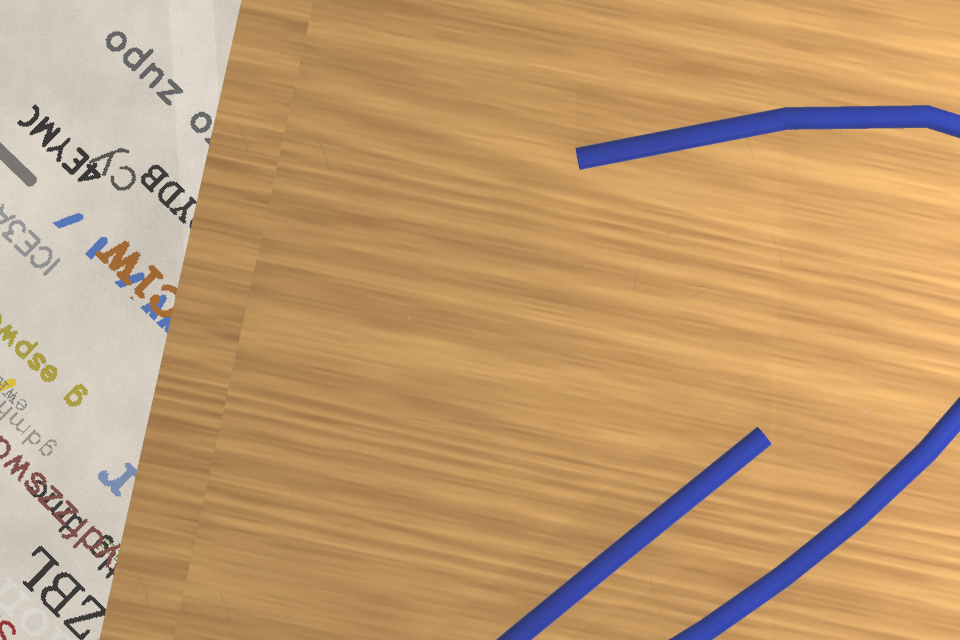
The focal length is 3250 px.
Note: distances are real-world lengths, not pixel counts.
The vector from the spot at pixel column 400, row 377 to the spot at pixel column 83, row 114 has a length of 0.545 m.
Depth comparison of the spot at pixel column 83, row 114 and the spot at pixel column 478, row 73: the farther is the spot at pixel column 83, row 114.
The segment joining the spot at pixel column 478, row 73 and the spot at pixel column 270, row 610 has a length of 0.128 m.
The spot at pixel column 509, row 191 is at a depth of 0.720 m.
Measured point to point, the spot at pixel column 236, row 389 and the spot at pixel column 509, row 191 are 0.075 m apart.
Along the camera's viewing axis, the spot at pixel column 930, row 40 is 0.721 m out.
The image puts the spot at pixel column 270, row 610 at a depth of 0.711 m.
